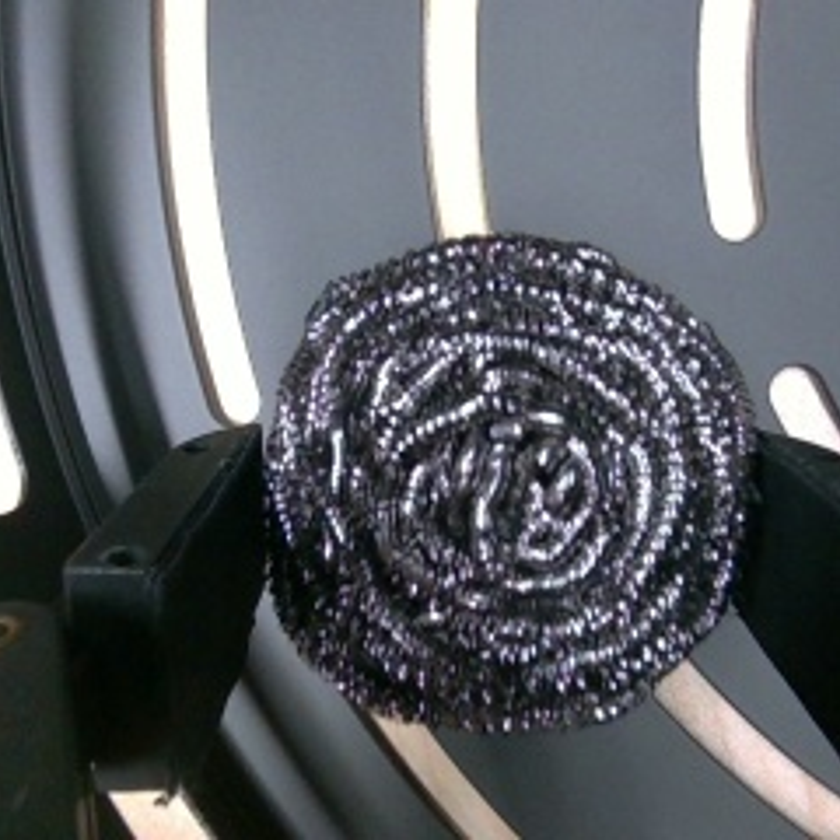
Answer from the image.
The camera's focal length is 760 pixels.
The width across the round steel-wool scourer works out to 1.9 inches.
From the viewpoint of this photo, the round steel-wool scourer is 2.9 inches away.
